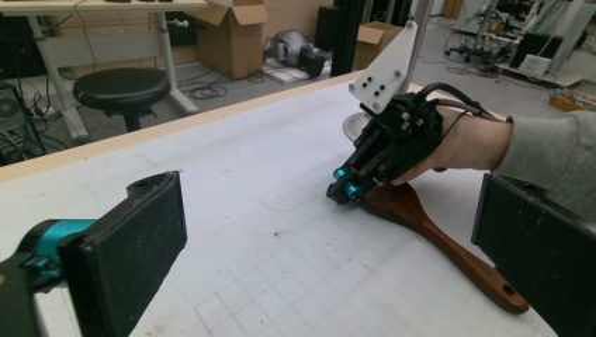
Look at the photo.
[request] Give me the depth of the surface at (249, 49). Use centimeters. A rough figure will do.
[reply] Around 239 centimetres.
[request] For this image, determine the depth of the surface at (473, 273). Use centimeters. A rough figure will do.
[reply] Around 27 centimetres.
[request] Estimate how far from the lens the surface at (152, 65) is. Use centimeters. A rough figure will do.
[reply] Around 210 centimetres.
[request] Less than 700 centimetres from the camera: is that where the surface at (464, 48) is?
[reply] Yes.
[request] If I'm looking through this camera, how far away is the surface at (392, 209)? Use centimeters. A rough figure will do.
[reply] Around 33 centimetres.
[request] How far off is the surface at (392, 209) from the surface at (152, 65)? Use centimeters. A rough figure will do.
[reply] Around 223 centimetres.
[request] Depth reading at the surface at (16, 240)? Use centimeters. A rough figure will do.
[reply] Around 27 centimetres.
[request] The surface at (263, 273) is how far from the camera? Use centimeters. A rough figure will do.
[reply] Around 27 centimetres.
